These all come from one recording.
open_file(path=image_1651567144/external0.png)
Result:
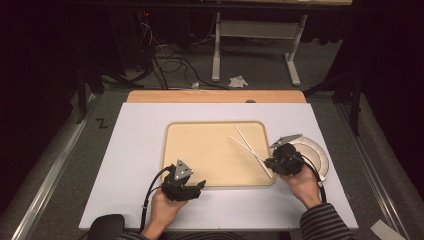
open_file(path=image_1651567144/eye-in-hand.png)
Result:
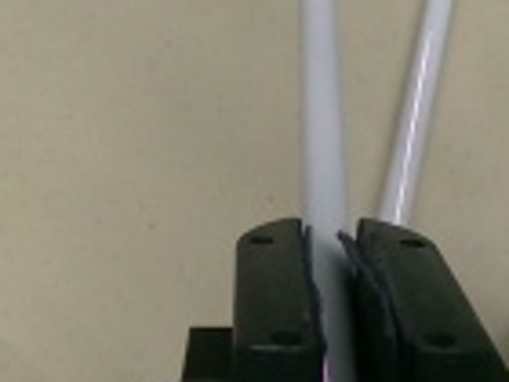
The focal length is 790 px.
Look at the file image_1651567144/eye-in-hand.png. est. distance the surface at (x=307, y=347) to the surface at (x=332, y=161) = 7 centimeters
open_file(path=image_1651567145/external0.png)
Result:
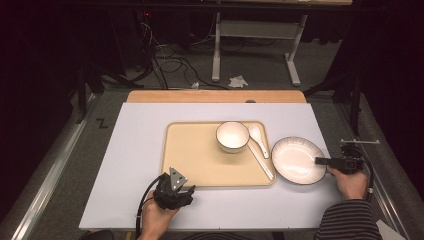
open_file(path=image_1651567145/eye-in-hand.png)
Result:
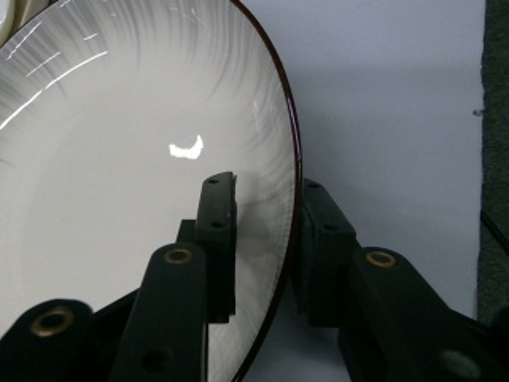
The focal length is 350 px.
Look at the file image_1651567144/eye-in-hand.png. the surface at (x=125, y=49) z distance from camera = 23 centimeters
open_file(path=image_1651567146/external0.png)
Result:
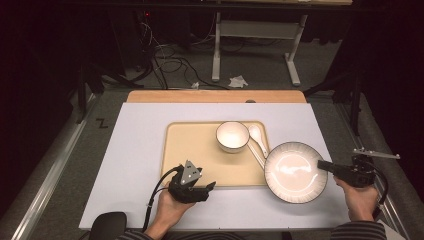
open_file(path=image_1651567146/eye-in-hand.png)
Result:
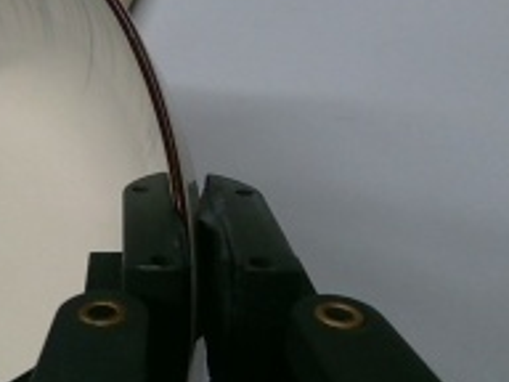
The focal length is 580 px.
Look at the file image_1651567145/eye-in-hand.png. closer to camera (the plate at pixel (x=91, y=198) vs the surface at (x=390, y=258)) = The surface at (x=390, y=258)
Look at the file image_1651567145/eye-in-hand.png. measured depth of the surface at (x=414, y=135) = 13 centimeters
